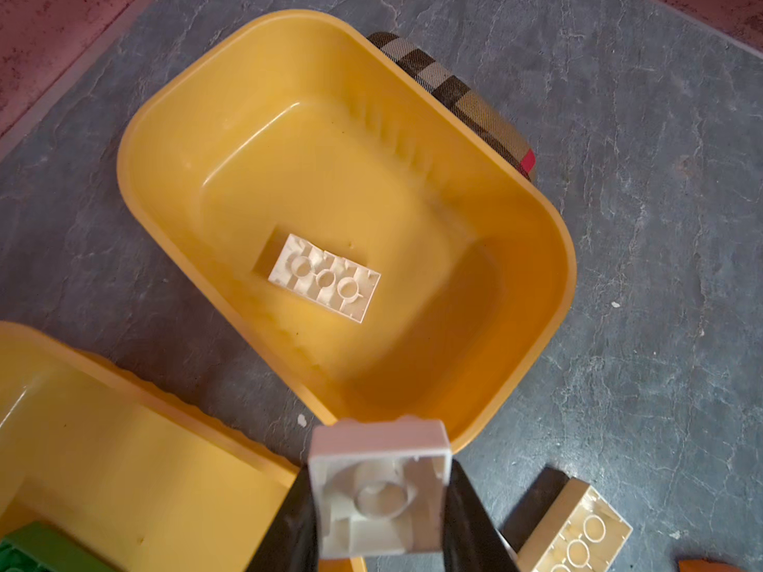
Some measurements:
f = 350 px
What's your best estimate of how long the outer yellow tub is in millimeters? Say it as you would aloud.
Two hundred forty-five millimetres
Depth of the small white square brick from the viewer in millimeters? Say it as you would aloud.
Eighty-two millimetres
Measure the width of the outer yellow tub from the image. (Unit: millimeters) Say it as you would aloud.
One hundred sixty-three millimetres
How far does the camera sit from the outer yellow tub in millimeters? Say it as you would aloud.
One hundred ninety-nine millimetres
